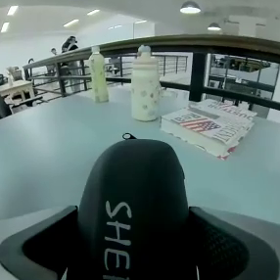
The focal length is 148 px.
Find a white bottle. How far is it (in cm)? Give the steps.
Position in the image: (144, 97)
Edges: (131, 83), (160, 83)
Size in the image = 160 - 131 = 29 px
True size ~ 7.5 cm
Depth = focal length * true size / size in the image = 148 * 7.5 / 29 = 38.3 cm
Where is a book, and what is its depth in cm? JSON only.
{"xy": [211, 124], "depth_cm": 31.2}
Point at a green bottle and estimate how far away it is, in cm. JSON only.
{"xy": [98, 74], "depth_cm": 55.5}
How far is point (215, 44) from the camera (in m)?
0.492
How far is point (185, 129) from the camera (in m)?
0.315
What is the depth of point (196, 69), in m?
0.621
